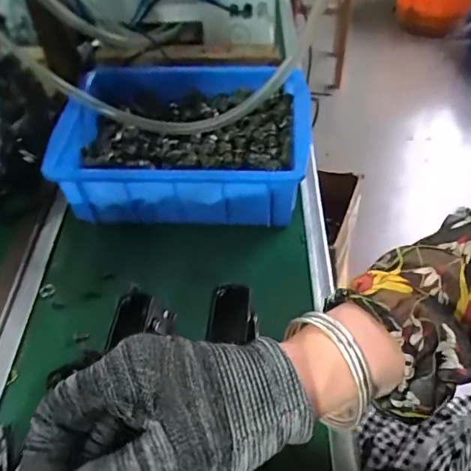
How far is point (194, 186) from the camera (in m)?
0.46
